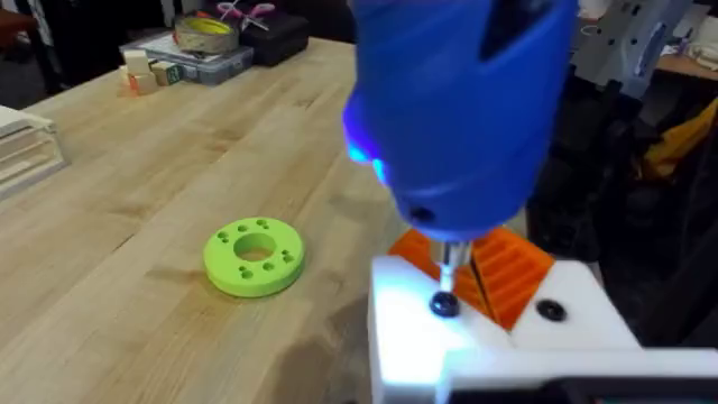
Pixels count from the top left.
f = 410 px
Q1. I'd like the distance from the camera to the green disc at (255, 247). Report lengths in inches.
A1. I'd estimate 15.2 inches.

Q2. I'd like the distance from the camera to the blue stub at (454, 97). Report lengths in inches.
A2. I'd estimate 2.9 inches.

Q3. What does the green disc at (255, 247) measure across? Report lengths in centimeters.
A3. About 8.6 centimeters.

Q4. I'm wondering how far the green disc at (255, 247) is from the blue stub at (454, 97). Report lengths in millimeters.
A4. I get 339 millimeters.

